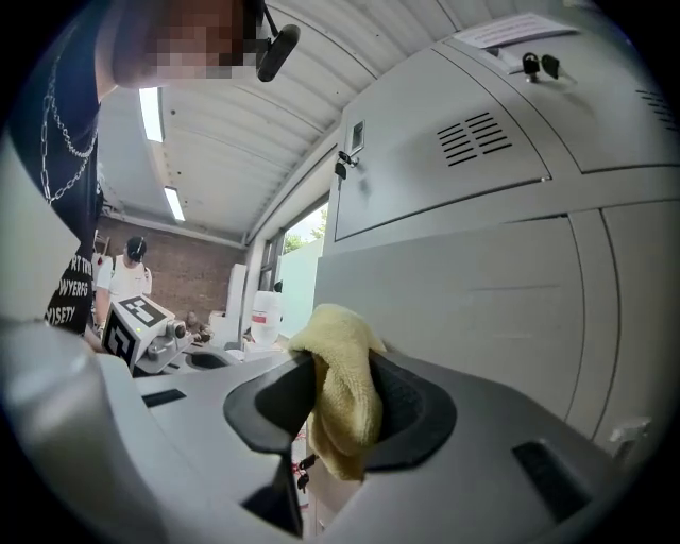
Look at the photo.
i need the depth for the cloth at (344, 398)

7.4 cm

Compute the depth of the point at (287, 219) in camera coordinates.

267.3 cm

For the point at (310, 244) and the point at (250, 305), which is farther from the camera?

The point at (250, 305)

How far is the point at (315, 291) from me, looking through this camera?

21.9 cm

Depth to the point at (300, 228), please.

252.8 cm

